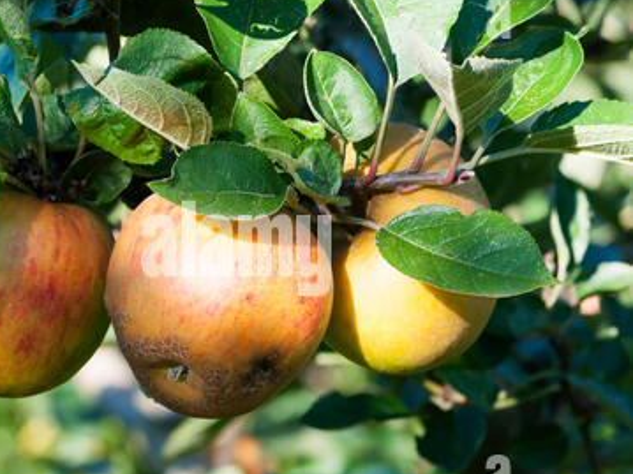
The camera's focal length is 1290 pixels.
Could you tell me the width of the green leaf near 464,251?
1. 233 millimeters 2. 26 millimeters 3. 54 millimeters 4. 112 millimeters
2. 26 millimeters
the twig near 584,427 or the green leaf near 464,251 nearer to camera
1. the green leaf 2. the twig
1. the green leaf
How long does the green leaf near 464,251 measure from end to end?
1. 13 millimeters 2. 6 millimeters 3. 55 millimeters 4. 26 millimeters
3. 55 millimeters
